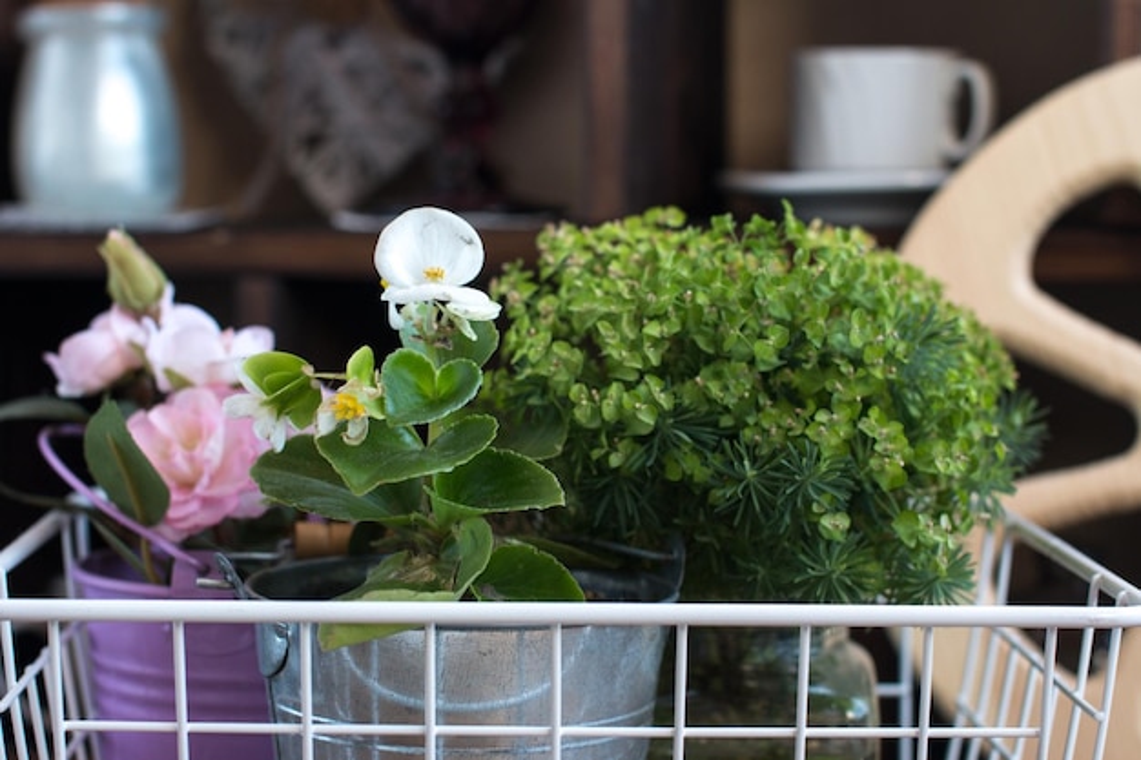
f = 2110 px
Query: Q: distance between the rounded green leaf located at (405, 452) and the pink camellia flower located at (199, 460)? (Unit: millimeters)
Result: 135 mm
Query: 20 mm wide hole, the white begonia flower located at (432, 265) pass or not
(yes/no)
Result: no
Query: Planning a pinch grasp on the pink camellia flower located at (199, 460): how wide is it? (Unit: millimeters)
Result: 52 mm
Query: The white saucer located at (841, 194) to the green foliage plant located at (766, 403), how far? (Unit: millimeters)
Result: 545 mm
Query: Which object, the pink camellia flower located at (199, 460) or the white mug located at (886, 108), has more distance to the camera?
Result: the white mug
Query: What length does the white mug located at (886, 108) have? (Unit: millimeters)
Result: 125 mm
Query: How much does the white saucer located at (841, 194) measure along its longest side? (Unit: millimeters)
Result: 126 mm
Query: what length is the green foliage plant located at (766, 403)
(Unit: millimeters)
Result: 197 mm
